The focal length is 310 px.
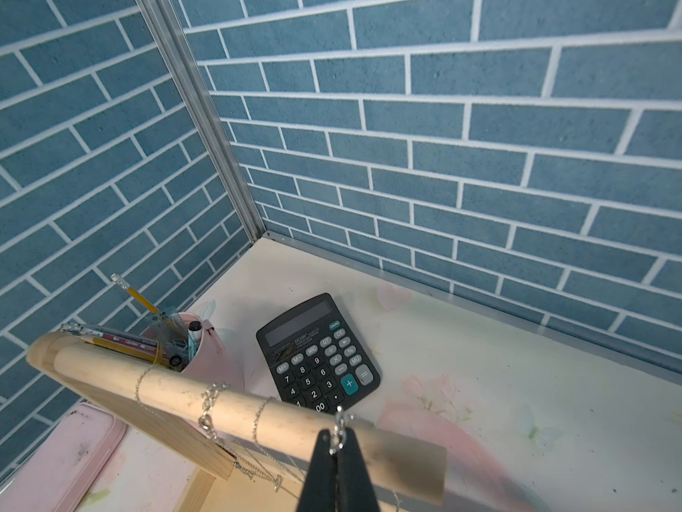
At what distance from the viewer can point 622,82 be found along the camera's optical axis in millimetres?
244

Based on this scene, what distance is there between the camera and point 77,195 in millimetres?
420

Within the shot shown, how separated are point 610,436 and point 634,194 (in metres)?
0.225

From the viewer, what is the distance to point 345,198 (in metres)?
0.491

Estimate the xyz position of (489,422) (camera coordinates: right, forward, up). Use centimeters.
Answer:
(16.4, 34.4, -17.3)

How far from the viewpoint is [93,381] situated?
0.545ft

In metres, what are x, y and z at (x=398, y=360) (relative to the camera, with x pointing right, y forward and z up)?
(0.075, 0.409, -0.130)

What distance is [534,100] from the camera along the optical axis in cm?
28.0

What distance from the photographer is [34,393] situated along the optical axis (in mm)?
433

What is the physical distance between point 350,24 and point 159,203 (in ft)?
1.302

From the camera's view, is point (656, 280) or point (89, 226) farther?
point (89, 226)

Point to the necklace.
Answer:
(340, 420)

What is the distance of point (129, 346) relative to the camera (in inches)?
12.18

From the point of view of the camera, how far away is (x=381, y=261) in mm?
538

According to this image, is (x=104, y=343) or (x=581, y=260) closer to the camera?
(x=104, y=343)

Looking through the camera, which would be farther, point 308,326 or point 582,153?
point 308,326

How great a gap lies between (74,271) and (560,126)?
0.620 meters

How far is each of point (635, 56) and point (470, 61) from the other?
0.113m
